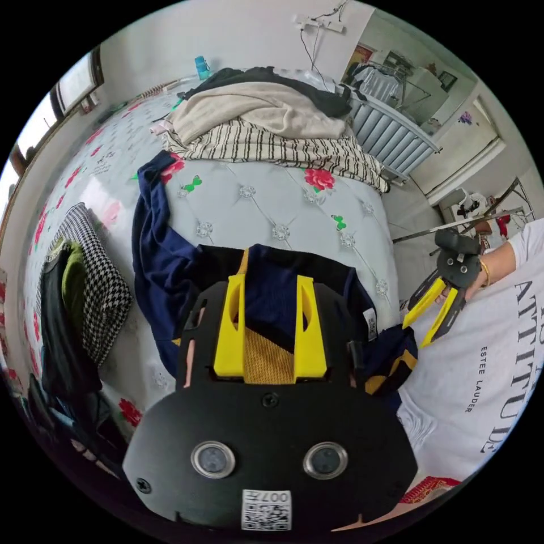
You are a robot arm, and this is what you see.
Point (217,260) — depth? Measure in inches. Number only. 9.5
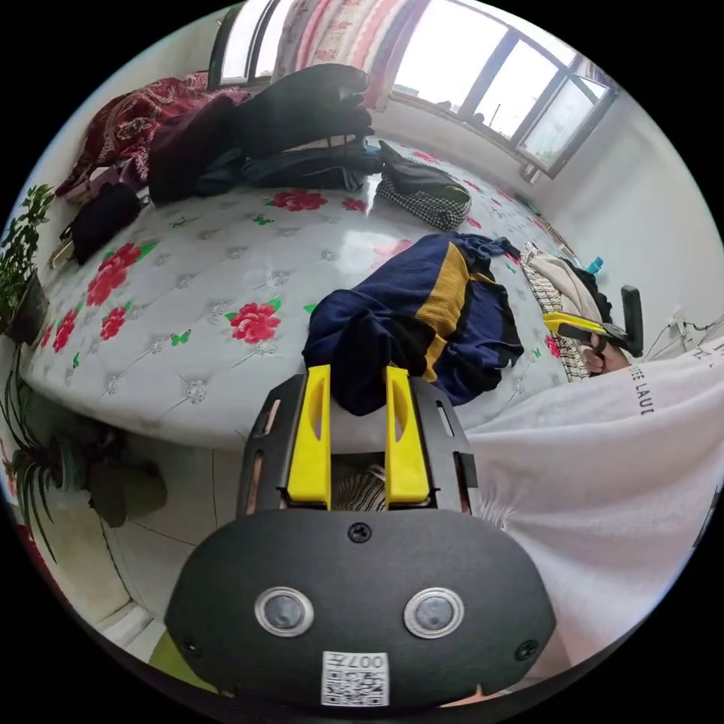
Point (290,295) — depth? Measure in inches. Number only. 13.0
